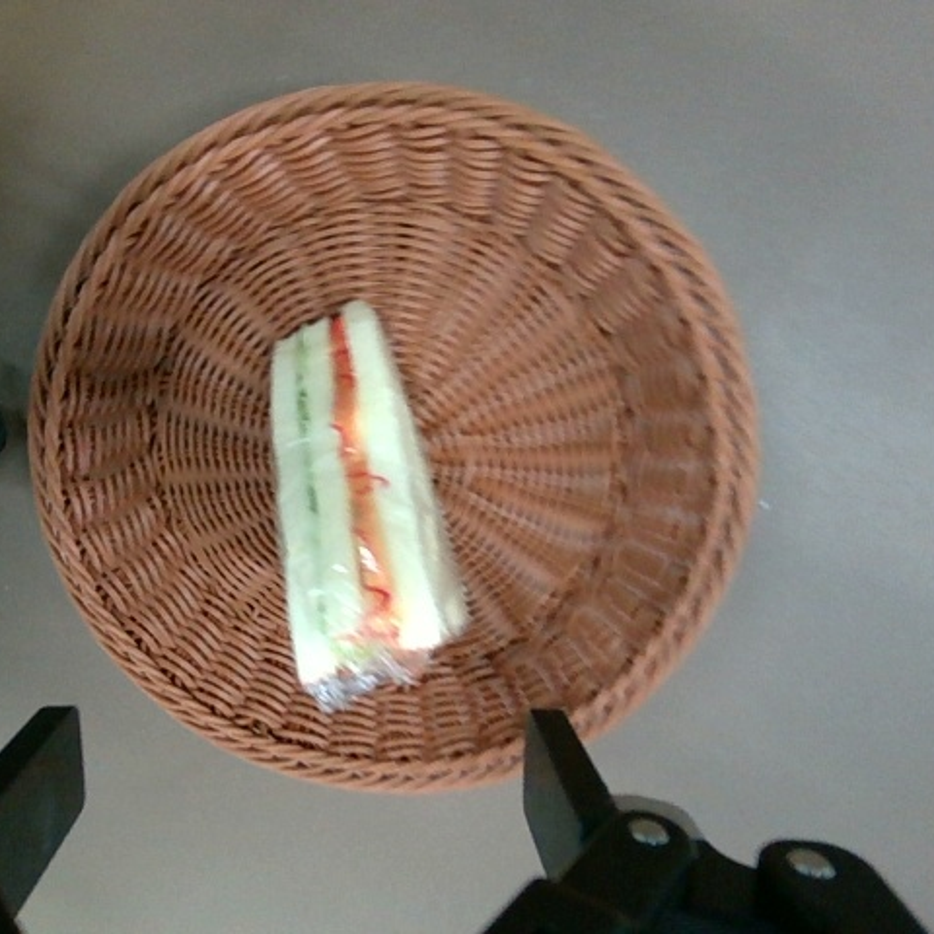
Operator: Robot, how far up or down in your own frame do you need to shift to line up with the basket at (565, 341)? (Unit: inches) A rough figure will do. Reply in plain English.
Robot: Just 3 inches up.
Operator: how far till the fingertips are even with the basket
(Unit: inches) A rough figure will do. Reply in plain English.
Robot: I'd say 7 inches.
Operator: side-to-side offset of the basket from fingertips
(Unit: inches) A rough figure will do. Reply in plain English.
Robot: Just about 4 inches right.
